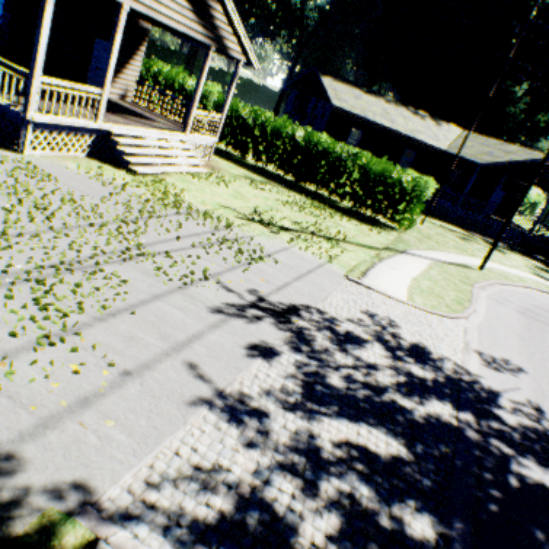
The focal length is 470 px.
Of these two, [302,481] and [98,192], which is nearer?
[302,481]

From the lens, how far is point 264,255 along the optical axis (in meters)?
12.2

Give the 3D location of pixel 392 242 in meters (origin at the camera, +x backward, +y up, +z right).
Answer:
(-19.45, 1.32, 4.85)

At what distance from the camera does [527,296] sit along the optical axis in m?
20.2

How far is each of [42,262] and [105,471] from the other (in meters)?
4.39

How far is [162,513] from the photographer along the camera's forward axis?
432cm

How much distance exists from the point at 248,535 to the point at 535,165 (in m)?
37.3

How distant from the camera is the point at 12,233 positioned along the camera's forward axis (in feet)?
26.8

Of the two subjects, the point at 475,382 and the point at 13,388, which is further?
the point at 475,382

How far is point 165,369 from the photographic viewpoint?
250 inches

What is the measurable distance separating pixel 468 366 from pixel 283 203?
10.6 meters

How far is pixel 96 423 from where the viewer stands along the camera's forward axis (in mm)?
5034

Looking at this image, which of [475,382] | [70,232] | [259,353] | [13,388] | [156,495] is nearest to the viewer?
[156,495]

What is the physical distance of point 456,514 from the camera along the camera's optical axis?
19.3ft

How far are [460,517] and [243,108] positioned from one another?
22.1 metres

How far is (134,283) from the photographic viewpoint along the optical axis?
8.22 meters

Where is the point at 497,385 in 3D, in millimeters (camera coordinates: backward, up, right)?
(-10104, -2368, 4748)

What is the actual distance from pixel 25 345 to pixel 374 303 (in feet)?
27.5

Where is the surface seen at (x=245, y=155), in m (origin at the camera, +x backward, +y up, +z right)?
(-24.61, 6.30, -1.58)

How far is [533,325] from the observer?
16066 mm

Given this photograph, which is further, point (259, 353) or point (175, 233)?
point (175, 233)

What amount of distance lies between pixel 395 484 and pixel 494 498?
1645 millimetres

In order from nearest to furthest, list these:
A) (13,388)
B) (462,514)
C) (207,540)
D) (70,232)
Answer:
(207,540) < (13,388) < (462,514) < (70,232)
